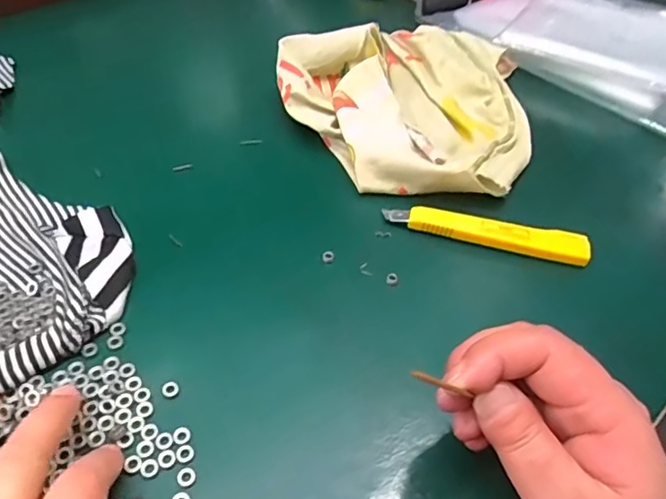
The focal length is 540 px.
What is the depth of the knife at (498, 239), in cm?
35.0
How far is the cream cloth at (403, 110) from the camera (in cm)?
42.3
